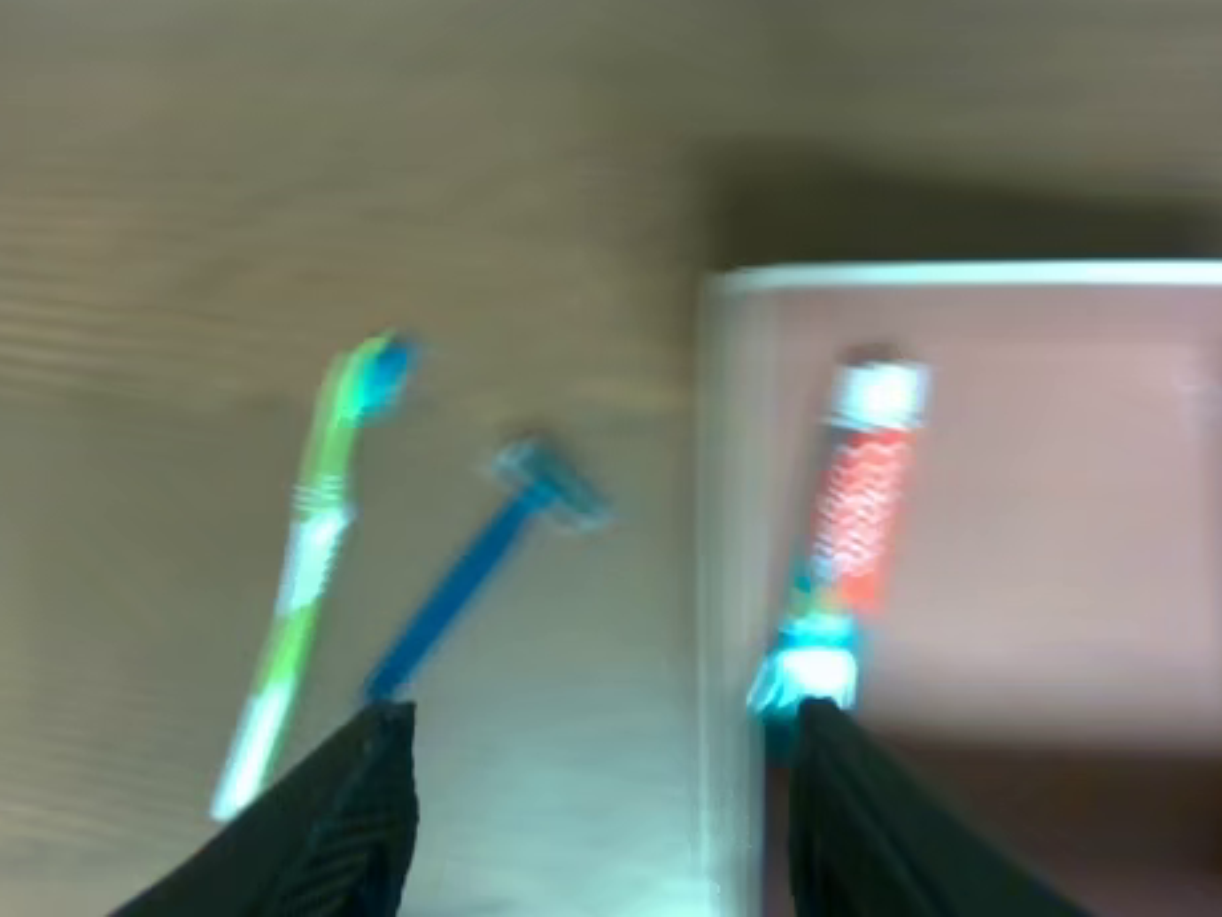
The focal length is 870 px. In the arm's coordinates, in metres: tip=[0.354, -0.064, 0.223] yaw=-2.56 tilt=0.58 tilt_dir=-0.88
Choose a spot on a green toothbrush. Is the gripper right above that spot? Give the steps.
Green toothbrush: pixel (367, 376)
Where the gripper would land: (620, 607)
Error right in the image ≈ -0.101 m
Error up in the image ≈ 0.089 m
Image right, in the arm's axes = (cos(yaw), sin(yaw)) = (cos(-2.56), sin(-2.56)) = (-0.836, -0.549)
Image up, in the arm's axes = (-sin(yaw), cos(yaw)) = (0.549, -0.836)
Move = error right × image right + error up × image up = -0.101 × (-0.836, -0.549) + 0.089 × (0.549, -0.836) = (0.133, -0.019) m
New position = tip + move = (0.354, -0.064) + (0.133, -0.019) = (0.487, -0.083) m
Distance to move = √(0.133² + (-0.019)²) = 0.134 m
Lined up (within 0.02 m)? 0.134 ≥ 0.02, so no
